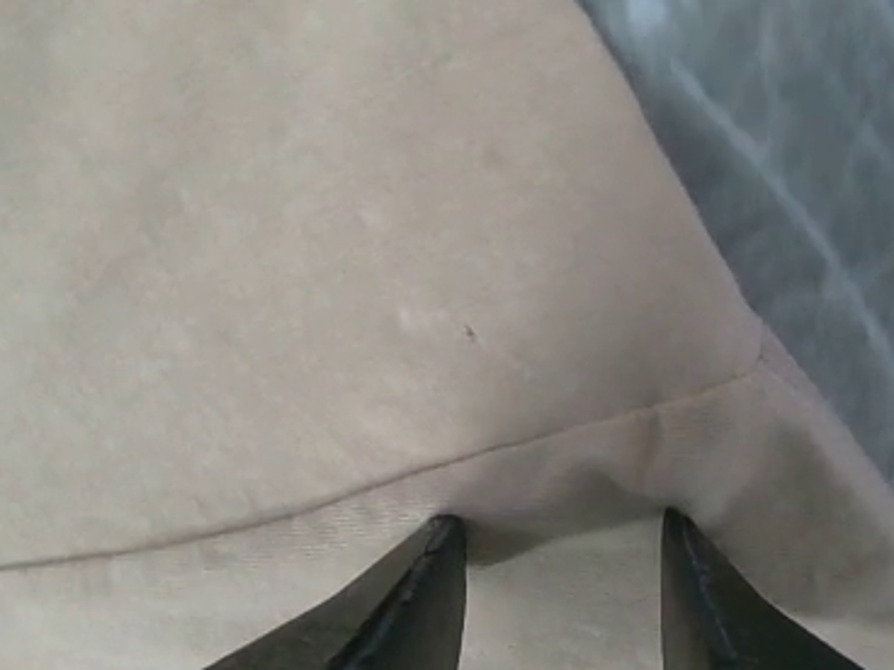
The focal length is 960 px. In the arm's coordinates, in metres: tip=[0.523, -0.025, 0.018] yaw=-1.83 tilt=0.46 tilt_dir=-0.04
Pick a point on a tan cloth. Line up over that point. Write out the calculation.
Tan cloth: pixel (246, 224)
Spot straight below the gripper: (558, 536)
Error right in the picture ≈ -0.044 m
Error up in the picture ≈ 0.047 m
Picture right, in the arm's axes = (cos(yaw), sin(yaw)) = (cos(-1.83), sin(-1.83)) = (-0.256, -0.967)
Picture up, in the arm's axes = (-sin(yaw), cos(yaw)) = (0.967, -0.256)
Move = error right · picture right + error up · picture up = -0.044 · (-0.256, -0.967) + 0.047 · (0.967, -0.256) = (0.057, 0.031) m
Goal = tip + move = (0.523, -0.025) + (0.057, 0.031) = (0.580, 0.006) m
Distance to move = √(0.057² + 0.031²) = 0.065 m
Lined up before the move (within 0.02 m)? 0.065 ≥ 0.02, so no
